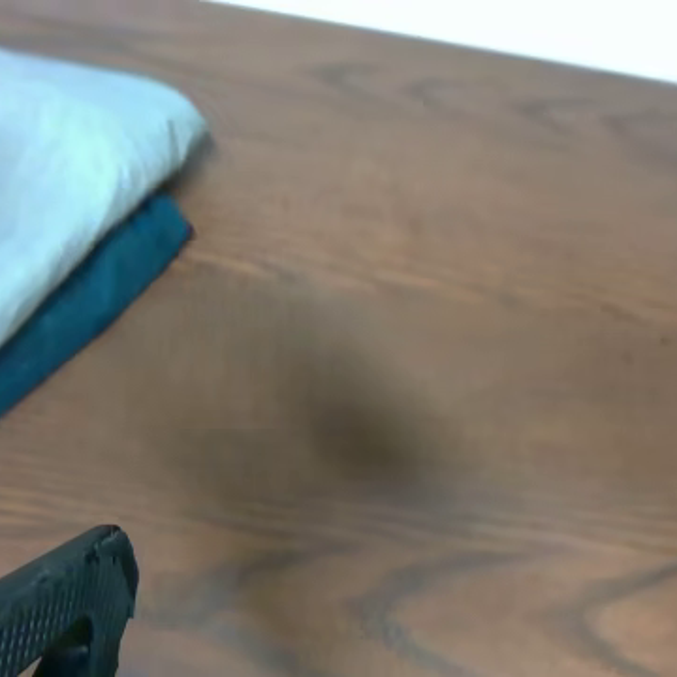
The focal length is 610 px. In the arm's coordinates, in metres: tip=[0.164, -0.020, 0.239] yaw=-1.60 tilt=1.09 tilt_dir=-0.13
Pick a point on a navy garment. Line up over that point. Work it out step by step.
Navy garment: at (128, 260)
Where the gripper would land: below the image
Gap right in the image: about -0.148 m
Gap up in the image: about 0.237 m
Image right, in the arm's axes = (cos(yaw), sin(yaw)) = (cos(-1.60), sin(-1.60)) = (-0.029, -1.000)
Image up, in the arm's axes = (-sin(yaw), cos(yaw)) = (1.000, -0.029)
Move = gap right * image right + gap up * image up = -0.148 * (-0.029, -1.000) + 0.237 * (1.000, -0.029) = (0.241, 0.141) m
Target = tip + move = (0.164, -0.020) + (0.241, 0.141) = (0.405, 0.121) m
Length of the move = sqrt(0.241^2 + 0.141^2) = 0.279 m
Lined up before moving (within 0.02 m)? 0.279 >= 0.02, so no
